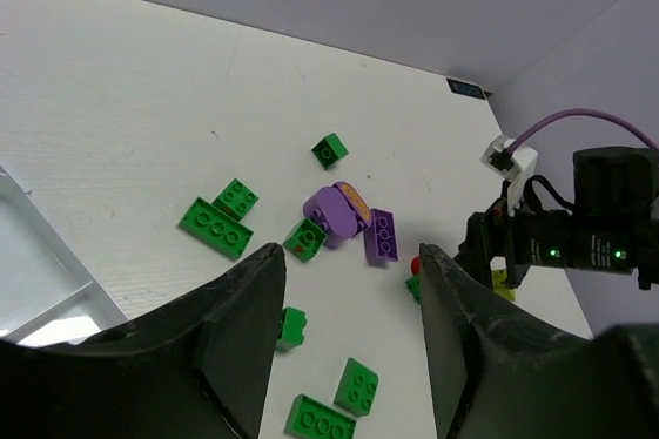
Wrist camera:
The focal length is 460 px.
> If you slide a card upward over the picture from the bottom, which of the green lego located at 314,423 or the purple brick located at 380,238 disappears later?
the purple brick
> Scrolling through this picture from its lower end, which of the green lego located at 314,423 or the purple brick located at 380,238 do you come across first?
the green lego
> If the gripper's shell got scuffed by the green lego located at 314,423, which side, right or left in the camera's view, would the scuff most likely be on?
left
